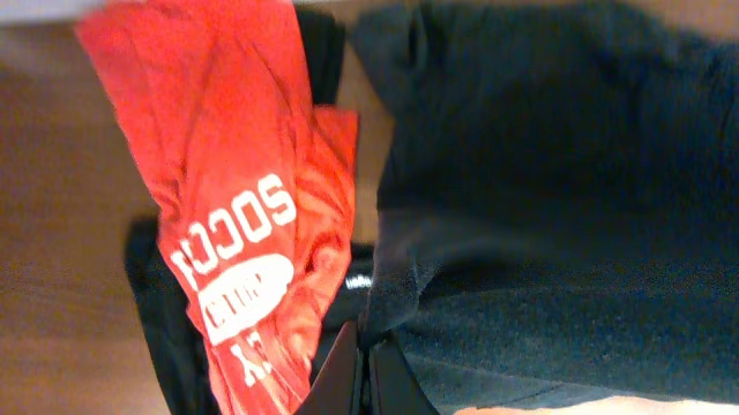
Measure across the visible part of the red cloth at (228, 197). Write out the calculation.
Actual size ≈ 24.6 cm
Edge pixels: (159, 224), (355, 149)
Apparent size = √((355 - 159)² + (224 - 149)²) = 210 px
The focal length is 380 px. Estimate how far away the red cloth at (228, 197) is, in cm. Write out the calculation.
Distance from the camera = focal length · actual size / apparent size = 380 · 24.6 / 210 = 44.5 cm
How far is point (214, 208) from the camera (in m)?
0.42
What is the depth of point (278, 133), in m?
0.43
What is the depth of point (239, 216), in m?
0.42
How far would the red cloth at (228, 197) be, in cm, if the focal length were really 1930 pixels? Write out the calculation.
Distance from the camera = focal length · actual size / apparent size = 1930 · 24.6 / 210 = 226.1 cm
